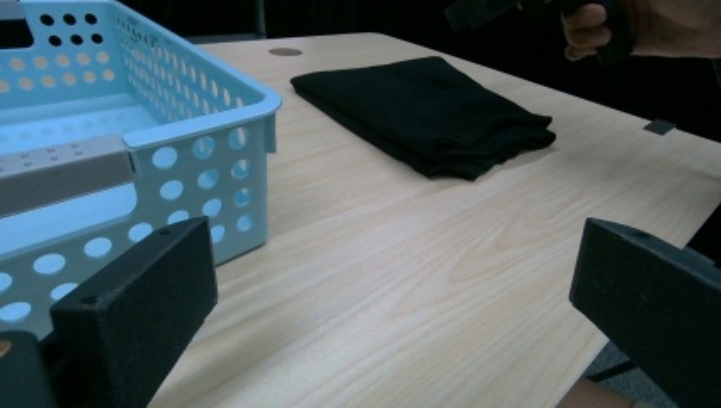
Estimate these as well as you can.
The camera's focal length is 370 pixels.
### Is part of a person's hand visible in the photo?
Yes, at the top right.

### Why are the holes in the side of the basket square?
The holes in the side of the basket are actually rounded, not square.

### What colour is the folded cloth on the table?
The folded cloth is black.

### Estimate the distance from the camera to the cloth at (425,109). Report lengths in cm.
34.4 cm

